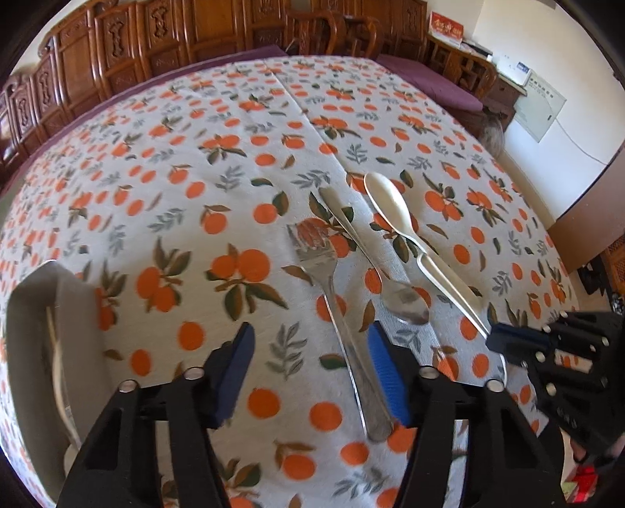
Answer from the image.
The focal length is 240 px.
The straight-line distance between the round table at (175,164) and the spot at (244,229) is 13.3cm.
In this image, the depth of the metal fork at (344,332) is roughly 16.0cm.
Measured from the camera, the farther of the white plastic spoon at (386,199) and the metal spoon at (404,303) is the white plastic spoon.
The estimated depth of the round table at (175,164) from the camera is 22.1cm.
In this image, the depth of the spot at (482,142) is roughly 113.3cm.
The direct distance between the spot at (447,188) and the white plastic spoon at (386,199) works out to 10.2cm.
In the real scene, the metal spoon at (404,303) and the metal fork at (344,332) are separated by 5.0cm, point to point.
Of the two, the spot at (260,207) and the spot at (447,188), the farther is the spot at (447,188).
